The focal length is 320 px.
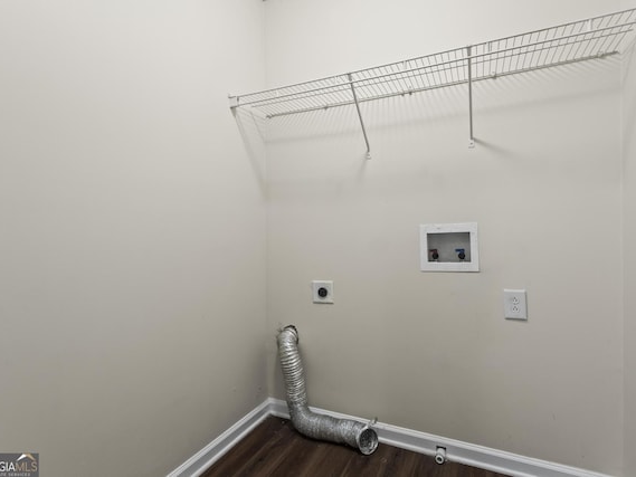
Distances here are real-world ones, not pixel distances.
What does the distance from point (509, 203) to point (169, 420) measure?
5.48ft

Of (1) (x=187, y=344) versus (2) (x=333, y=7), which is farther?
(2) (x=333, y=7)

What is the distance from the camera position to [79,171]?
102 centimetres

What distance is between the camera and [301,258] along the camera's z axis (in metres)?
1.79

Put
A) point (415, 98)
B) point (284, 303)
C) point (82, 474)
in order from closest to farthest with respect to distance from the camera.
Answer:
point (82, 474), point (415, 98), point (284, 303)

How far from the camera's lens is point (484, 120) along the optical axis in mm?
1379

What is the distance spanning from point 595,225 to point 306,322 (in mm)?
1379

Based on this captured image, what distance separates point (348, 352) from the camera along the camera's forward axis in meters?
1.68

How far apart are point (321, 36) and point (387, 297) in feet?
4.66

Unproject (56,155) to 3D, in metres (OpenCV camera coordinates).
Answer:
(-0.78, -0.25, 0.97)

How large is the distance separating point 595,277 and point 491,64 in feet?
3.19

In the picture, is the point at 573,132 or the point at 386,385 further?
the point at 386,385

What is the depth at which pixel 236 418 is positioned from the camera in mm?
1644

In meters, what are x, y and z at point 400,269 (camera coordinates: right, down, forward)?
(0.41, 0.15, 1.55)

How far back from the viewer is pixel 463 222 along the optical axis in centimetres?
142

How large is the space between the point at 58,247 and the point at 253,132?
1.11 meters

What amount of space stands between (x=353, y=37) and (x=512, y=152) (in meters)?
0.96

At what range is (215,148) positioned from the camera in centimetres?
153

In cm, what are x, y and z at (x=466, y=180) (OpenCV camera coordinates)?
(67, -26, 141)

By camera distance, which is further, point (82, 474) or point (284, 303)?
point (284, 303)

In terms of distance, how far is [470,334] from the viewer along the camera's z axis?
1.42 meters

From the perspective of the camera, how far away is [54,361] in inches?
37.7

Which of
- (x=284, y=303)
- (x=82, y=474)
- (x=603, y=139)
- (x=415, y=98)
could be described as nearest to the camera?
(x=82, y=474)
